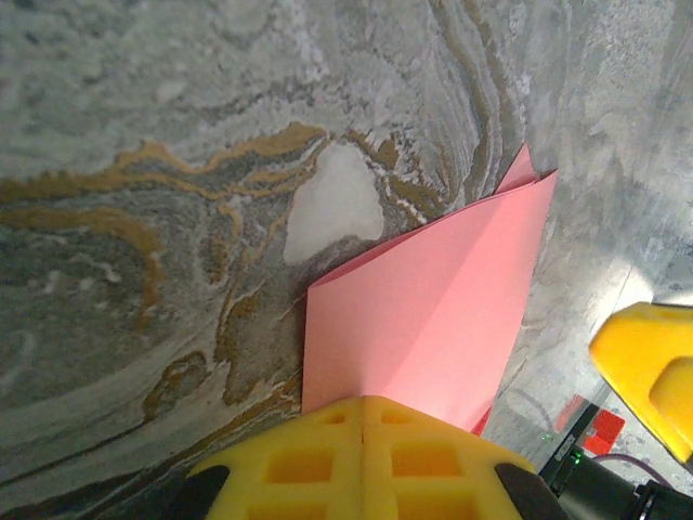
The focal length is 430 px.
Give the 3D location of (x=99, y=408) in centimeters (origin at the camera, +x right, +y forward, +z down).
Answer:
(-3.0, 5.0, 1.7)

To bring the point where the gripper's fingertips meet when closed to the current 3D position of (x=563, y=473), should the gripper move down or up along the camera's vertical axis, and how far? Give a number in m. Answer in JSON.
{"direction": "down", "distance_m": 0.172}

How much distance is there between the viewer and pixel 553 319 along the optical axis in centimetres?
19.5

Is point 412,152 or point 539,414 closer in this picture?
point 412,152

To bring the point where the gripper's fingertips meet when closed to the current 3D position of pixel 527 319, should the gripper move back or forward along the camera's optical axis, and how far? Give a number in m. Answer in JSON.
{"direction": "forward", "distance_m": 0.072}

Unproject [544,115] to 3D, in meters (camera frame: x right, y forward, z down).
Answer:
(0.048, 0.106, -0.037)

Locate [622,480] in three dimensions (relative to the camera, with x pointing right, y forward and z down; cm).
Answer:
(25.7, 39.9, 20.9)

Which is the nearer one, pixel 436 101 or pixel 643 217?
pixel 436 101

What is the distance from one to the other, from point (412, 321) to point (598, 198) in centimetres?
12.2

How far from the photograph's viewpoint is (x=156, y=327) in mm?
51

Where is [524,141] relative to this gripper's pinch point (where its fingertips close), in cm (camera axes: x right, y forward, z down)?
(4.1, 1.1, -6.4)

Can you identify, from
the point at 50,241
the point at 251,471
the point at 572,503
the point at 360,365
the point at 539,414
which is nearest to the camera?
the point at 50,241

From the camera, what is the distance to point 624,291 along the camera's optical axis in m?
0.330

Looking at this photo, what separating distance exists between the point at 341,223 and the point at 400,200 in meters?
0.014

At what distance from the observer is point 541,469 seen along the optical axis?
0.403 m

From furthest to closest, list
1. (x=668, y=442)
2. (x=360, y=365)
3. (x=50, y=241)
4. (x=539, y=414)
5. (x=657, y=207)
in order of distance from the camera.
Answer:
(x=657, y=207) → (x=539, y=414) → (x=668, y=442) → (x=360, y=365) → (x=50, y=241)

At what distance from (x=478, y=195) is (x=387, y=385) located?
0.158ft

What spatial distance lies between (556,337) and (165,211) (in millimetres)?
212

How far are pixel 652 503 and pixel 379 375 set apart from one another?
1.390 ft

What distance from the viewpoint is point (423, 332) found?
0.335 ft

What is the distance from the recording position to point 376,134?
0.066m

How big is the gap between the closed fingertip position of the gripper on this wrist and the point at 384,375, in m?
0.011

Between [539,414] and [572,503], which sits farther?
[572,503]

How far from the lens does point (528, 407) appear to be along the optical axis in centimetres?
23.2

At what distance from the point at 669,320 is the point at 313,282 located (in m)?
0.143

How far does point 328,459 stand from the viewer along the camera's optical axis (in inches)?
2.75

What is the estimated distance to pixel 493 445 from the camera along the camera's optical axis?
0.068m
